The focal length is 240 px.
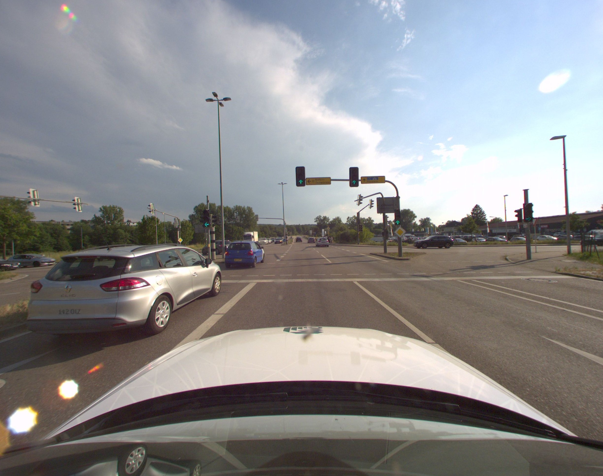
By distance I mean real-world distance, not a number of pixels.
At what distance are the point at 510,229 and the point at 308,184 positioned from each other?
8720cm

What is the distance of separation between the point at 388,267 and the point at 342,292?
6210mm

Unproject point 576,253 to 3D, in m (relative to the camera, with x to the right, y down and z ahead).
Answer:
(18.03, 1.00, 15.76)

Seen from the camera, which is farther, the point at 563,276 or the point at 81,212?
the point at 81,212

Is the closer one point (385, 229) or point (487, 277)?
point (487, 277)

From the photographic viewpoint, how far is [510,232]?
75.1m

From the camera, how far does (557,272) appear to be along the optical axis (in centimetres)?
954

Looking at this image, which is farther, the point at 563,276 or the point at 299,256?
the point at 299,256

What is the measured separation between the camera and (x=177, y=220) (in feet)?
119

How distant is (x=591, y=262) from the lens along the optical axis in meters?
11.6

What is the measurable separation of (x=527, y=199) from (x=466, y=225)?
2963 centimetres

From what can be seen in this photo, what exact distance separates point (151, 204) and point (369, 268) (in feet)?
96.1

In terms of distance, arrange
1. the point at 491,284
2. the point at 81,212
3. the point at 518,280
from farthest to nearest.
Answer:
the point at 81,212 > the point at 518,280 > the point at 491,284

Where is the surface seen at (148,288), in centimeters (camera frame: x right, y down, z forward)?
(-233, 75, 360)

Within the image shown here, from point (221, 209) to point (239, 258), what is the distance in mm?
7034

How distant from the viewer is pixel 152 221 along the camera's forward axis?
55.1 metres

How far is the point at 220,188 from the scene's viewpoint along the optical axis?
1774 centimetres

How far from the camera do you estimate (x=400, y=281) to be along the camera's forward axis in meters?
8.14

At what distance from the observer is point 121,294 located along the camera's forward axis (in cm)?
321

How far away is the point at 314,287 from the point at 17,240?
52425 mm

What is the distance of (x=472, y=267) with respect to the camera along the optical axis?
37.9 feet

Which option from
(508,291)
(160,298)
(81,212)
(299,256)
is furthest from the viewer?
(81,212)

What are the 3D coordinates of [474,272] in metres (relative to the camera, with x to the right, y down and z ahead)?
(6.97, 1.40, 9.70)
